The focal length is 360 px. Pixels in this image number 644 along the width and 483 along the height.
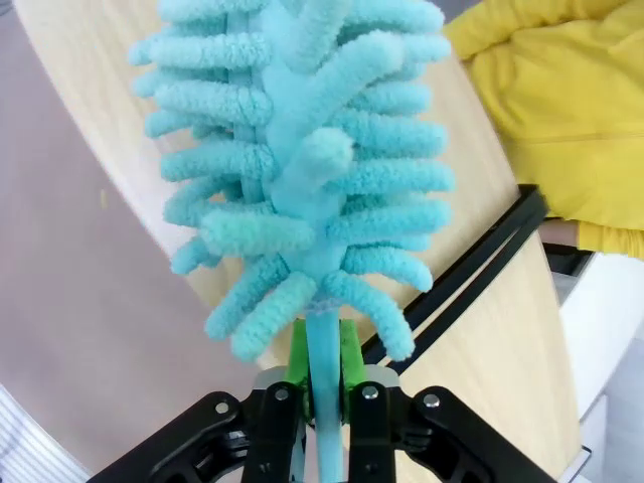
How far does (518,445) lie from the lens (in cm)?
26.4

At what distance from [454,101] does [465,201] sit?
61 mm

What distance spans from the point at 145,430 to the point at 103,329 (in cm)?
18.1

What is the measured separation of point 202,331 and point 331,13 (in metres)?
0.500

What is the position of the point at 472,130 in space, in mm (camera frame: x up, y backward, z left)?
(73, -198, -92)

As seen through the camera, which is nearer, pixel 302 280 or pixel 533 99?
pixel 302 280

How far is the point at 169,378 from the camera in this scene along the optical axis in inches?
19.25

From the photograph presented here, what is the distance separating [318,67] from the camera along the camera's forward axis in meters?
0.065

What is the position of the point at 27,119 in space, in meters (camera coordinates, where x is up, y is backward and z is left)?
(0.188, -0.371, 0.420)

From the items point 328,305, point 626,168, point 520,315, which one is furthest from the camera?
point 626,168

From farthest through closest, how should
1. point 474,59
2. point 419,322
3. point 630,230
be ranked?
point 474,59
point 630,230
point 419,322

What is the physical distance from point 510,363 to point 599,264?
843 mm

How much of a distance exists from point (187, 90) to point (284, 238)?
0.133 feet

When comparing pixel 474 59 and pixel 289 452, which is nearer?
pixel 289 452

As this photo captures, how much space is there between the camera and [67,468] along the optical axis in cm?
56.0

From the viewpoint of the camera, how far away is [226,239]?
7.4 cm

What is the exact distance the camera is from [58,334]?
42.5cm

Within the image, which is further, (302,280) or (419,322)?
(419,322)

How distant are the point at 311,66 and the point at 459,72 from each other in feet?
0.549

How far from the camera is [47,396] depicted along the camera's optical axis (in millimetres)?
423

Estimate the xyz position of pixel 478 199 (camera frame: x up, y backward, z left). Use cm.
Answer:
(3.1, -20.6, -9.6)

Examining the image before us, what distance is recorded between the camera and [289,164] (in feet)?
0.243

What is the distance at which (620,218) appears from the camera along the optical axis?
1.442ft
